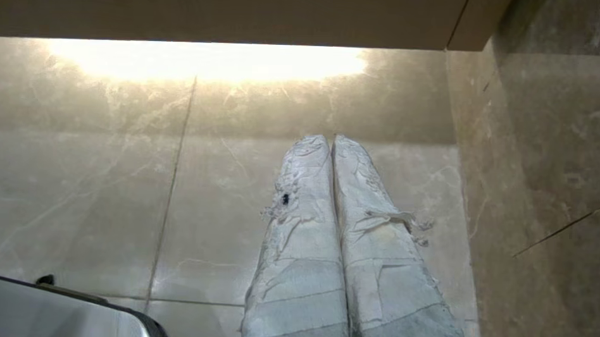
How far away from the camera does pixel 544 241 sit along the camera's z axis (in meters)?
0.48

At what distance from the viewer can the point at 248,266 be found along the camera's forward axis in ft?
2.22

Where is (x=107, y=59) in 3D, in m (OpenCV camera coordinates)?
(-0.414, -0.236, 0.880)

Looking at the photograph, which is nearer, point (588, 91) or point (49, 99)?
point (588, 91)

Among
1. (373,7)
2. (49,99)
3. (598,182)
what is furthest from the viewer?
(49,99)

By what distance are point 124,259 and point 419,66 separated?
67.5 centimetres

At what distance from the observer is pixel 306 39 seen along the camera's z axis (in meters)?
0.64

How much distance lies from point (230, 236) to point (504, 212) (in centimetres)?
42.7

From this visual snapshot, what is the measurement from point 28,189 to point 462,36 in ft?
2.61

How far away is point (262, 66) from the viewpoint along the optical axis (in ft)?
2.81

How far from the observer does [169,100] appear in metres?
0.83

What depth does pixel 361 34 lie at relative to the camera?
0.63 m

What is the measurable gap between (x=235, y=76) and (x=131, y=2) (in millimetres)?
278

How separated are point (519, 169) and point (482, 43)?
21.4cm

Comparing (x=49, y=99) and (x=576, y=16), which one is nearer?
(x=576, y=16)

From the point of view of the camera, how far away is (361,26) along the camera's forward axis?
61.4 cm

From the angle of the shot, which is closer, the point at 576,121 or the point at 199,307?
the point at 576,121

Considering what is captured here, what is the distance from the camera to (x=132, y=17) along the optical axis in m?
0.62

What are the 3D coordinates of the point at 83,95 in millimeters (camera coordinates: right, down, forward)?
(-447, -151, 841)

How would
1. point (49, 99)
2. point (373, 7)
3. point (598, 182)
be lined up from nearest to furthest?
1. point (598, 182)
2. point (373, 7)
3. point (49, 99)

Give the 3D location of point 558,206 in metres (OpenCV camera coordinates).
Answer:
(0.289, 0.043, 0.458)

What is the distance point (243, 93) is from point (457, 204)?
456 millimetres

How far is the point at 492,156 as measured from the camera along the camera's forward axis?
24.72 inches
